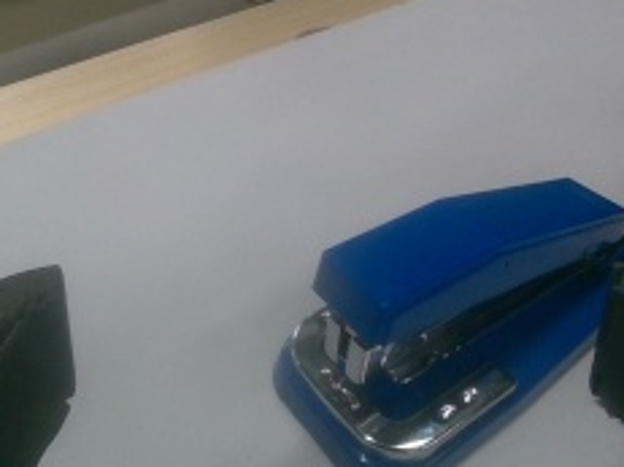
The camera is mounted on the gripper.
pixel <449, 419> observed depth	15 cm
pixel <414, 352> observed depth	16 cm
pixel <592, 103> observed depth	31 cm
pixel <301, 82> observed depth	32 cm
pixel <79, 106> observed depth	34 cm
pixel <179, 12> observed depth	148 cm
